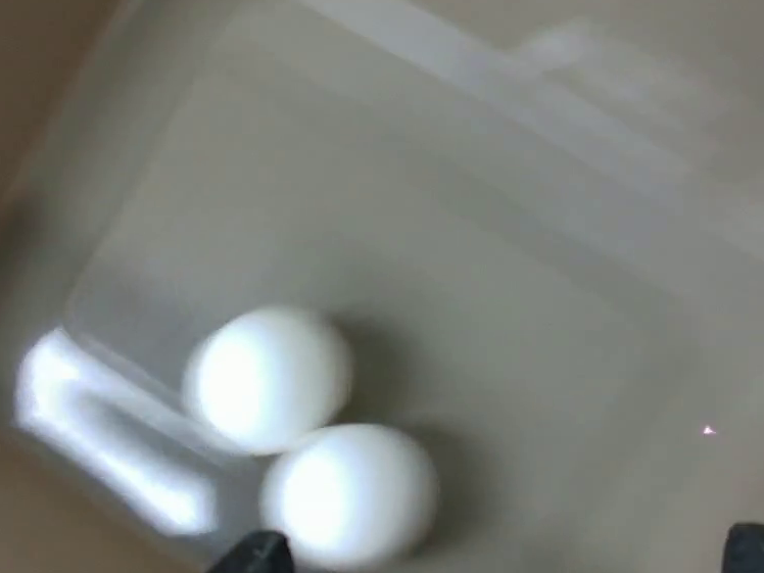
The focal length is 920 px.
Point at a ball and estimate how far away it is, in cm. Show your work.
Pixel: (266, 385)
Edges: (203, 421), (337, 333)
Span in the image = sqrt((337 - 203)**2 + (421 - 333)**2) = 160 px
Physical span ~ 4.3 cm
Depth = focal length * physical span / span in the image = 920 * 4.3 / 160 = 24.7 cm
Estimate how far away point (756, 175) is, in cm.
25.6
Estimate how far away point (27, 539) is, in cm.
25.0
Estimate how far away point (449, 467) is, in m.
0.269
